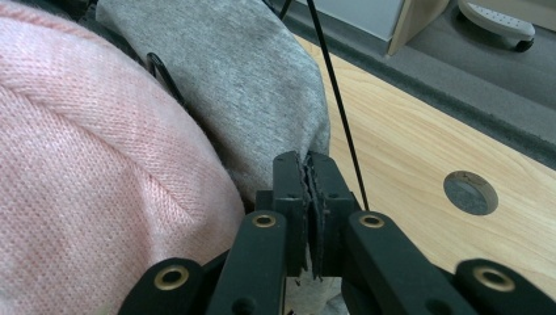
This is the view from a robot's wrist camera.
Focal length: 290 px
i need the depth for the spot at pixel <317, 159>
Tell me briefly. Answer: The camera sees the spot at pixel <317, 159> at a depth of 4.3 inches.
What's the range from the camera to the spot at pixel <110, 256>? Tell me briefly. Answer: Looking through the camera, the spot at pixel <110, 256> is about 3.2 inches away.
Can you tell if the spot at pixel <485, 124> is closer to the camera than the spot at pixel <415, 61>? Return a boolean. Answer: True
I want to know how far the spot at pixel <290, 97> is from the camera. Tell me briefly. Answer: The spot at pixel <290, 97> sits 5.0 inches from the camera.
